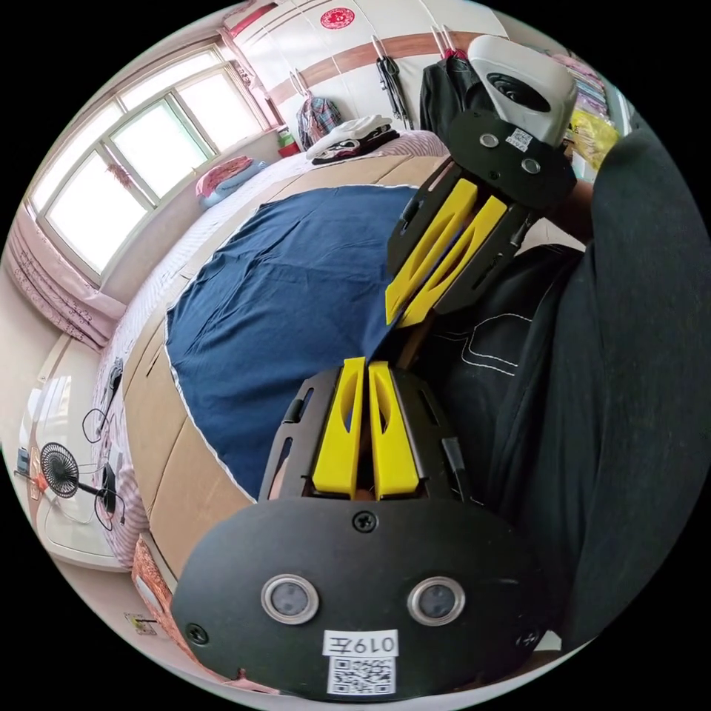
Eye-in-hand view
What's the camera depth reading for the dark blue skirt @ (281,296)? About 38.1 cm
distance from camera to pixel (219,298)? About 47.9 cm
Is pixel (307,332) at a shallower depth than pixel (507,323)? No
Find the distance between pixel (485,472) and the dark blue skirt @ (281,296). About 41.5 cm
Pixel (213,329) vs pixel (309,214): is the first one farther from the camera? No
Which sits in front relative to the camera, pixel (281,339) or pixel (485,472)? Pixel (485,472)
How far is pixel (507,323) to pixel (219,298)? About 62.6 cm
